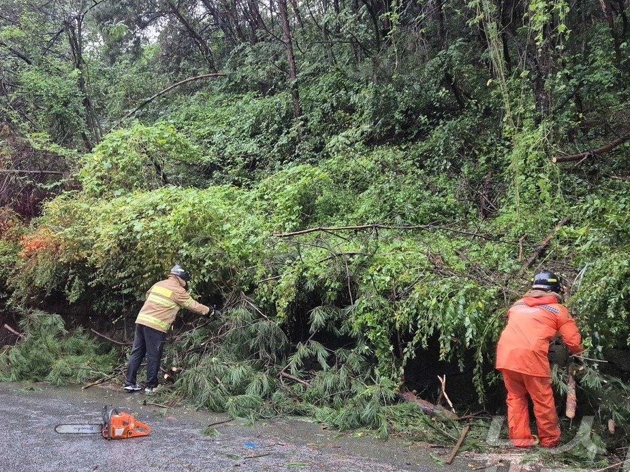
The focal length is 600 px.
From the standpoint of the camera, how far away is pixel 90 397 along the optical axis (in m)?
7.31

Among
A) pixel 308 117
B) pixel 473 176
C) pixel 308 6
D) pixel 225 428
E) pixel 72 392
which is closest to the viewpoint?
pixel 225 428

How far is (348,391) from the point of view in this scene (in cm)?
642

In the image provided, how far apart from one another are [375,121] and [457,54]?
192 cm

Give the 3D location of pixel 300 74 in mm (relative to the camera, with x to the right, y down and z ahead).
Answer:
(-340, -3685, 13616)

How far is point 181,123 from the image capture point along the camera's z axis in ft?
48.7

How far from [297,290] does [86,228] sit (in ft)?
12.9

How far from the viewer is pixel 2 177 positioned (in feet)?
44.2

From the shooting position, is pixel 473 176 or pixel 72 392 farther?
pixel 473 176

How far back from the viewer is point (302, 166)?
9.84m

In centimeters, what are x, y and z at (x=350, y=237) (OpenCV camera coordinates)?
(46, 1, 789)

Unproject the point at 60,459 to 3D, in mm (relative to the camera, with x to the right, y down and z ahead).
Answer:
(-2061, 1812, 4663)

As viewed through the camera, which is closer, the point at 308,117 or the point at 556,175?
the point at 556,175

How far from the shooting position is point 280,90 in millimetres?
14842

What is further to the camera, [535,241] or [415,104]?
[415,104]

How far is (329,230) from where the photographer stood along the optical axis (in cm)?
775

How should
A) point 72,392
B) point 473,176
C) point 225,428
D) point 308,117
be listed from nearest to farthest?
1. point 225,428
2. point 72,392
3. point 473,176
4. point 308,117

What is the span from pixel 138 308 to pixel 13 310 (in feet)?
11.3

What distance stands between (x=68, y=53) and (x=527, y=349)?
1452cm

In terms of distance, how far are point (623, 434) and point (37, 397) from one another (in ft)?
21.0

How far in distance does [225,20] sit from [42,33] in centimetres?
573

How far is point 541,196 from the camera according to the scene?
787cm

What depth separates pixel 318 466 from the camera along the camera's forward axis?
4.72 metres
